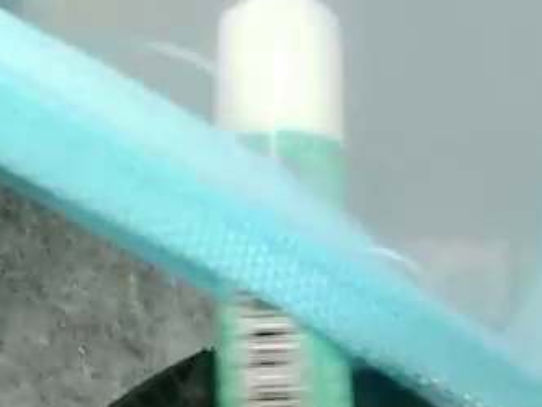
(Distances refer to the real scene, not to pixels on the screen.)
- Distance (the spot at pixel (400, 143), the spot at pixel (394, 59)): 22 millimetres
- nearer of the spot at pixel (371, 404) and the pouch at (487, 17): The spot at pixel (371, 404)
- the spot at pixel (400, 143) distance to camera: 200 millimetres
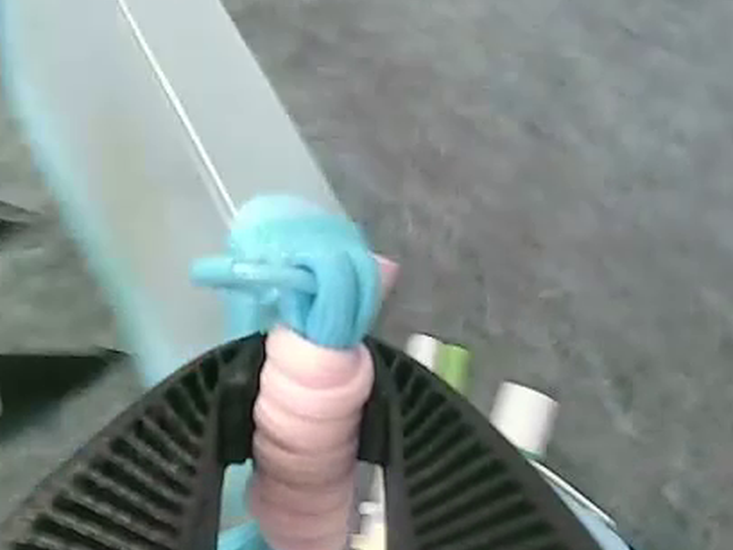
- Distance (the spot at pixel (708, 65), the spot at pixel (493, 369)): 174 millimetres
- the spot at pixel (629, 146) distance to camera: 349 millimetres
